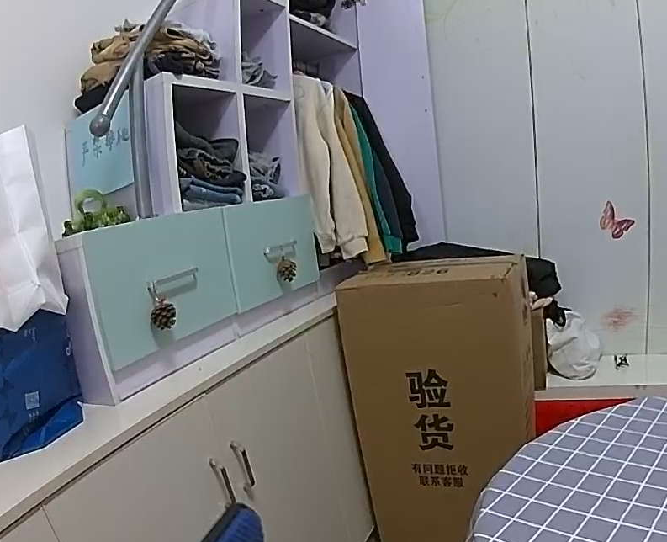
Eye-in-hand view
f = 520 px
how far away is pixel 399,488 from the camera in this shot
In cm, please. About 132.7 centimeters from the camera.
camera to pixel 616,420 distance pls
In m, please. I'd say 0.594 meters.
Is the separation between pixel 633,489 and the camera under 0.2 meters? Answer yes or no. no
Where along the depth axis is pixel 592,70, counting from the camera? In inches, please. About 61.3 inches from the camera.
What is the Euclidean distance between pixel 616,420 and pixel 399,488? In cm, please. 86.0 centimeters
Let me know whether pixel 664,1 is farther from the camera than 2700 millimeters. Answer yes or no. no
